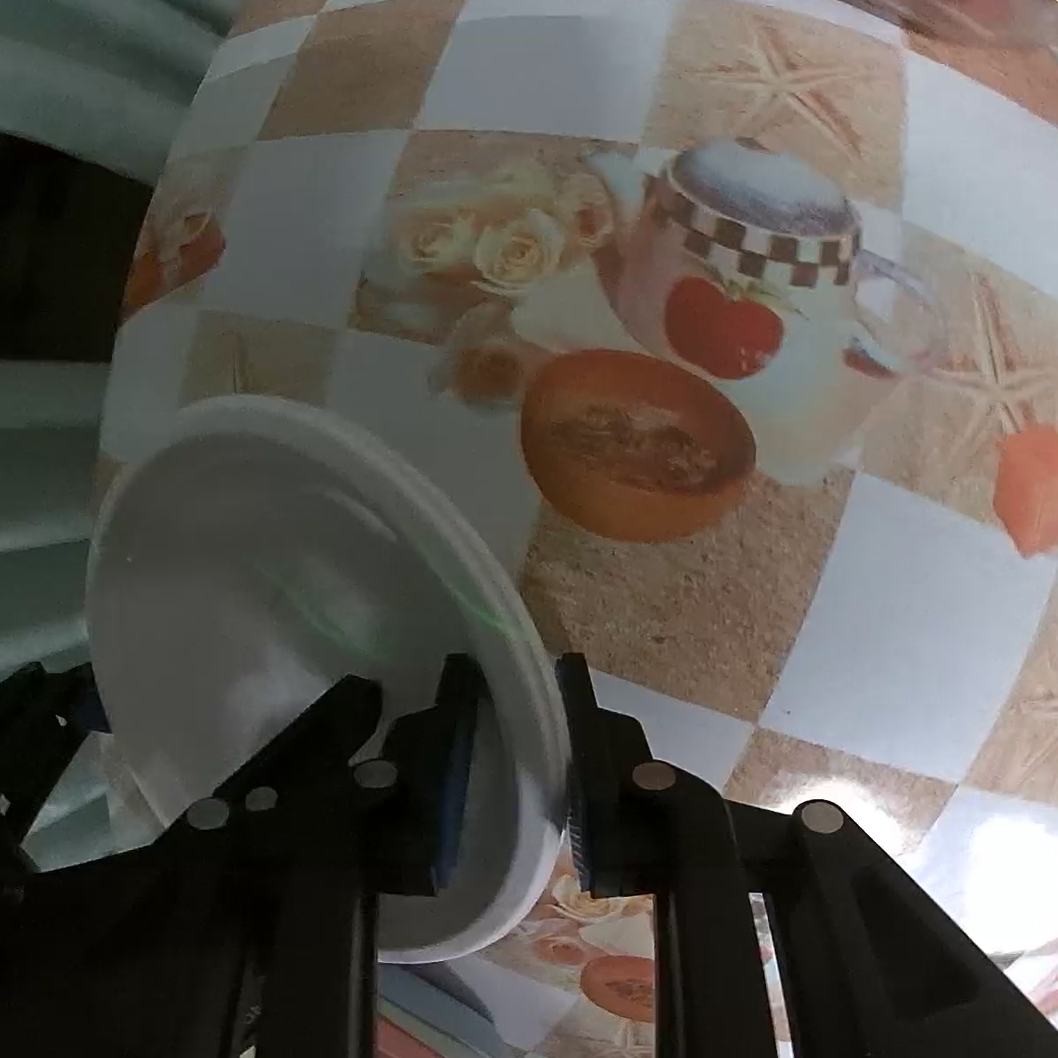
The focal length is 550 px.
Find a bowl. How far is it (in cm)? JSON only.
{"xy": [631, 445], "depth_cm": 10.9}
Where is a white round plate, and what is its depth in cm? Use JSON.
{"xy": [276, 553], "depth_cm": 12.5}
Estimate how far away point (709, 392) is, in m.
0.10
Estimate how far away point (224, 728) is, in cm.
12.9
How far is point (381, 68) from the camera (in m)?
0.11
